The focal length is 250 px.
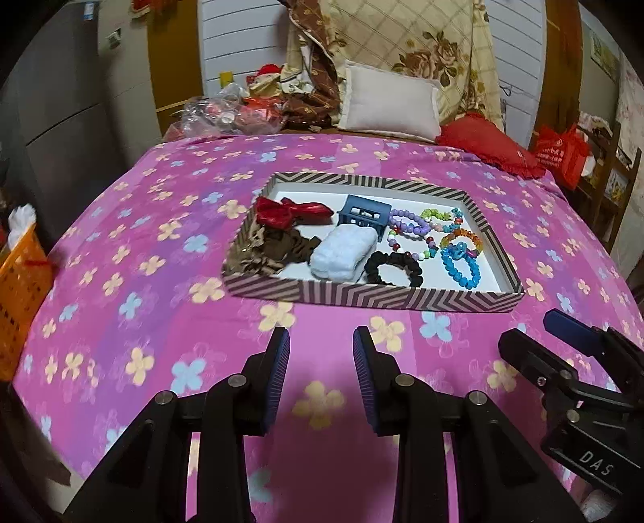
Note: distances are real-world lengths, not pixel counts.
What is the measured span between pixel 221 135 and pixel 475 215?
0.780 metres

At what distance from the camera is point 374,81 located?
30.87 inches

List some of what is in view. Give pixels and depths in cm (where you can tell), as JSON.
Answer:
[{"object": "striped shallow tray", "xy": [402, 300], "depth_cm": 22.8}, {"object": "red cushion", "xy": [488, 143], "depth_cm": 62.0}, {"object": "black scrunchie", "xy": [395, 267], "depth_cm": 28.3}, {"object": "pale blue scrunchie", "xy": [342, 251], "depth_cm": 24.8}, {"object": "orange basket", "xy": [20, 290]}, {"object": "brown scrunchie", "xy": [278, 248], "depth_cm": 26.4}]

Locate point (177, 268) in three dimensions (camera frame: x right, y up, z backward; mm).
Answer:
(-188, 2, -283)

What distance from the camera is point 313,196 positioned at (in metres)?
0.391

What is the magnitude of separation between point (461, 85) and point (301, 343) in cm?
116.6

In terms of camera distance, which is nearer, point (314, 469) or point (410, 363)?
point (314, 469)

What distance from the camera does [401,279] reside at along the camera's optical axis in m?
0.271

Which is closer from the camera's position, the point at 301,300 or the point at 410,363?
the point at 410,363

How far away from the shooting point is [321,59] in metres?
0.710

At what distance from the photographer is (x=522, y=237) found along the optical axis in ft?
1.124

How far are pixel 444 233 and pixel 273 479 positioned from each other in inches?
14.31

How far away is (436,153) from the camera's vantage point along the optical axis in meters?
0.519

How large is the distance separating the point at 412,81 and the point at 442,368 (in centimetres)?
111.1

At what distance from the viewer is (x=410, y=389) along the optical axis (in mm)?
70

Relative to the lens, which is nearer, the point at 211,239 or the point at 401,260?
the point at 401,260

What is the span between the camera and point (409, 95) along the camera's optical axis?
2.542ft

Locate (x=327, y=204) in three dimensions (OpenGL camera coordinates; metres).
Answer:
(0.007, 0.102, -0.374)
